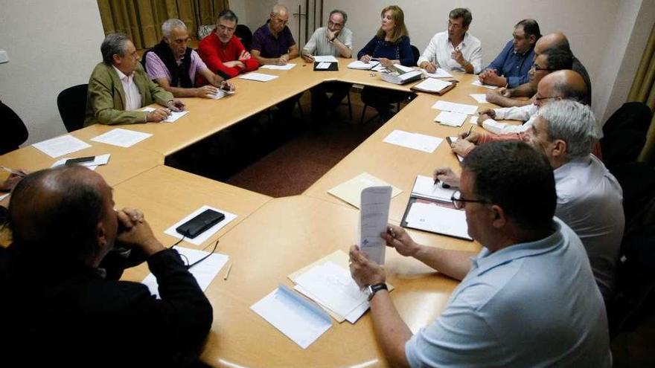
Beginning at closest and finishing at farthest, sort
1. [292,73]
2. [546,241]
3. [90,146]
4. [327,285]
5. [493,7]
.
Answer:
[546,241] → [327,285] → [90,146] → [292,73] → [493,7]

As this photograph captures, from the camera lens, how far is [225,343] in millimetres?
1082

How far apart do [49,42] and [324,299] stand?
3292mm

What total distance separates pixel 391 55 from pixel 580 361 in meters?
3.94

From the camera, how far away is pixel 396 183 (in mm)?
1958

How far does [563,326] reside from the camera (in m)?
0.85

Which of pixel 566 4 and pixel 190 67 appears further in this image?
pixel 566 4

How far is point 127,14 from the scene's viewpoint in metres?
4.37

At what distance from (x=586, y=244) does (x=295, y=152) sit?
119 inches

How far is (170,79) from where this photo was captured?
3.32 metres

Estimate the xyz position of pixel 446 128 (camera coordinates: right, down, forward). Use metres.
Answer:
(0.80, -0.37, 2.69)

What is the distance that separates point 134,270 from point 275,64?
3.30 metres

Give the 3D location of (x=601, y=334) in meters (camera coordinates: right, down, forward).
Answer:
(0.62, 0.34, 0.92)

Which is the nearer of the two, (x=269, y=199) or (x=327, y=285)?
(x=327, y=285)

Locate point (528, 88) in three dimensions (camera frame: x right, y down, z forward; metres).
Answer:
(1.61, -0.77, 3.23)

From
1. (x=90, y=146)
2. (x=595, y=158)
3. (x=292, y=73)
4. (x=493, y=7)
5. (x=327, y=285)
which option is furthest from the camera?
(x=493, y=7)

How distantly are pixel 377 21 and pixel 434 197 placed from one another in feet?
13.7

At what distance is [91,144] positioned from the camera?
230 centimetres

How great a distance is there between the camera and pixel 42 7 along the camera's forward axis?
308 centimetres

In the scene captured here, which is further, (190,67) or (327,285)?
(190,67)

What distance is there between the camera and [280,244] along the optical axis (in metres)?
1.49

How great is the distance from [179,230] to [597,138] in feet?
5.27

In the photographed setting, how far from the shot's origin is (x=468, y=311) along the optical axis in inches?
34.4
